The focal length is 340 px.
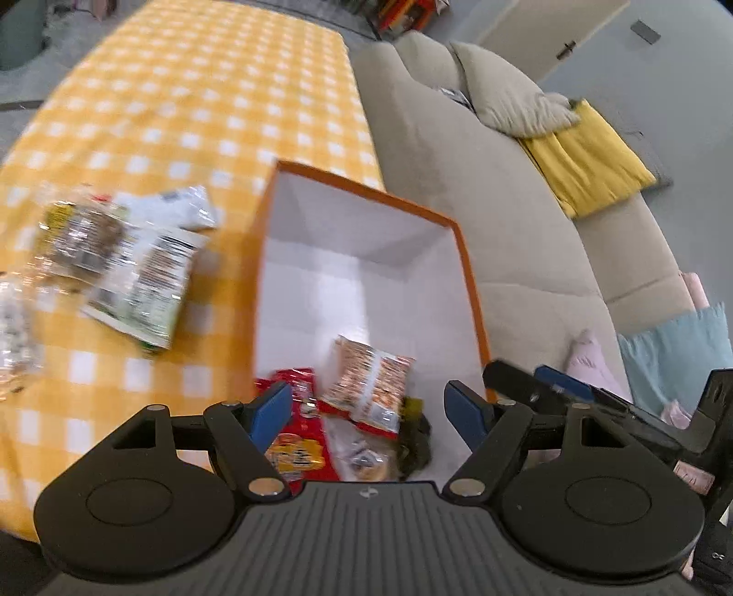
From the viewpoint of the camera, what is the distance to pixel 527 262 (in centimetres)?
66.3

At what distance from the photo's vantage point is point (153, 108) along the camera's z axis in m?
0.354

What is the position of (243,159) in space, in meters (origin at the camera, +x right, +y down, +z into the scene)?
(-0.163, -0.190, 0.397)

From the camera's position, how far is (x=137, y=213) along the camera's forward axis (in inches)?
11.26

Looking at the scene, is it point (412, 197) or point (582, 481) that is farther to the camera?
point (412, 197)

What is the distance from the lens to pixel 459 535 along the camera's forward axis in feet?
0.154

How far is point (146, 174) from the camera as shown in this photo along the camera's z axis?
1.036 ft

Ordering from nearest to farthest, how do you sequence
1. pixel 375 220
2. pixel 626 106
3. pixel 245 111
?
1. pixel 375 220
2. pixel 245 111
3. pixel 626 106

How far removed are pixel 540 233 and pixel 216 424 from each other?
843mm

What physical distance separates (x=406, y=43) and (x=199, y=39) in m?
0.769

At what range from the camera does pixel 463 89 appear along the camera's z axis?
0.948 metres

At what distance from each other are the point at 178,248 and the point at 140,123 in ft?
0.807

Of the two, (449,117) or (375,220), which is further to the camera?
(449,117)

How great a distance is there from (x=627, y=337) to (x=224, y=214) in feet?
3.264

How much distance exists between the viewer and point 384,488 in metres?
0.060

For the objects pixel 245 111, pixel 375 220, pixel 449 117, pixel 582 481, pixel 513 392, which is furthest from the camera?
pixel 449 117

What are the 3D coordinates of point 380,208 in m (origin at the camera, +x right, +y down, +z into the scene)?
(0.013, -0.099, 0.340)

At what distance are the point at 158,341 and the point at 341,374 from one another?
0.167 m

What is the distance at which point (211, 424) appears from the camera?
82 mm

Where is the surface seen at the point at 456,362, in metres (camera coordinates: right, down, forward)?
(0.089, 0.057, 0.330)

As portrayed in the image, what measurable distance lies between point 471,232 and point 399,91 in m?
0.524

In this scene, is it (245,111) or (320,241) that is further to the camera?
(245,111)

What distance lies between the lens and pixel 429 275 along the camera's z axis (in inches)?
15.51
